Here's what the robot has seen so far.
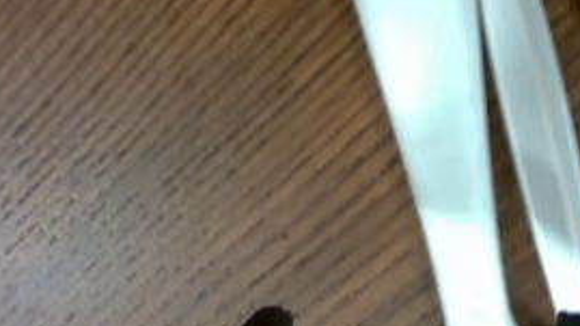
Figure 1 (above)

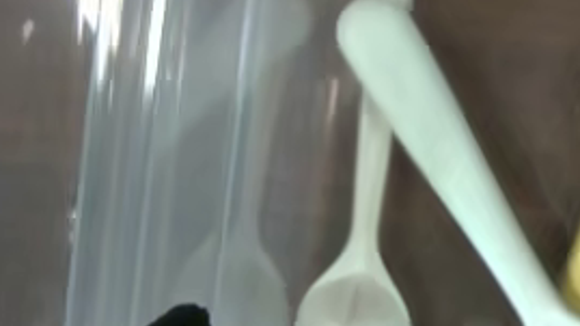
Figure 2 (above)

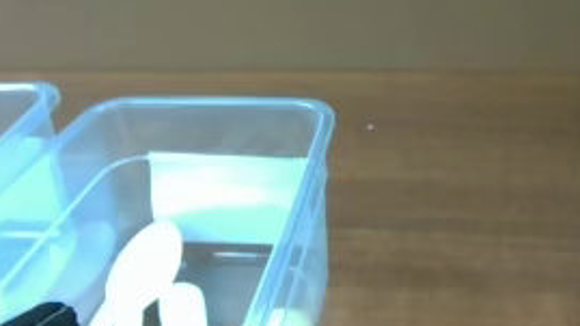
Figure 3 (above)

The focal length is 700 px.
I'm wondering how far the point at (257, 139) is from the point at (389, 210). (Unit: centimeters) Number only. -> 11.3
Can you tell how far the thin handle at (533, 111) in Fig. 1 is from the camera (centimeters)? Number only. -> 11.4
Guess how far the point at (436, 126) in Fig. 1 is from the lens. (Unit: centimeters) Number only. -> 11.4
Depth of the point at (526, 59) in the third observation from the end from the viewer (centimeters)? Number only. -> 11.1
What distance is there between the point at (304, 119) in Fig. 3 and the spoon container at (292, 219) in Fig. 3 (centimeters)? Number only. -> 8.1
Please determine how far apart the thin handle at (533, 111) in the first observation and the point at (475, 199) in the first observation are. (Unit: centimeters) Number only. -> 1.8
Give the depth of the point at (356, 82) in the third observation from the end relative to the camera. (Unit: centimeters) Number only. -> 12.2
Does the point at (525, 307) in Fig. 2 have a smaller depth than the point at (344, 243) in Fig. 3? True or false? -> true
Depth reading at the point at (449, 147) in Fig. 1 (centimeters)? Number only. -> 11.5
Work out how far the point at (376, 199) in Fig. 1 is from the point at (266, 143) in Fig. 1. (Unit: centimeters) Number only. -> 2.2
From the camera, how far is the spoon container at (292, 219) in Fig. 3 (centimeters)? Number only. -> 30.2
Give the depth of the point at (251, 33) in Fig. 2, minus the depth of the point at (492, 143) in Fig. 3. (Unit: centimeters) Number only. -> -27.7
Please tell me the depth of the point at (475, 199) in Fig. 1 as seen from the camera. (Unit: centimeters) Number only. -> 11.9
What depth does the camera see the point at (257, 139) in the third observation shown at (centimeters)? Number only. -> 38.5
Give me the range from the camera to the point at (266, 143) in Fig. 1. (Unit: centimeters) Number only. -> 12.9
